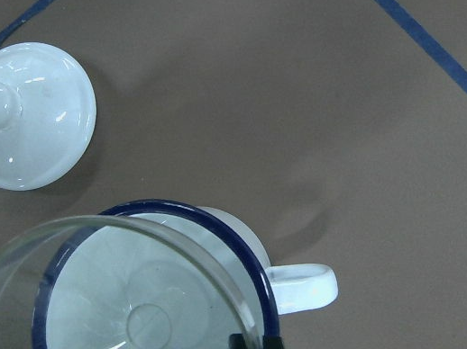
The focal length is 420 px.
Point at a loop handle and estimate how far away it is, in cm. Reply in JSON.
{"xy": [303, 286], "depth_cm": 20.3}
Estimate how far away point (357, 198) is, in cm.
26.7
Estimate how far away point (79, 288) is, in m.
0.194
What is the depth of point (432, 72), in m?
0.270
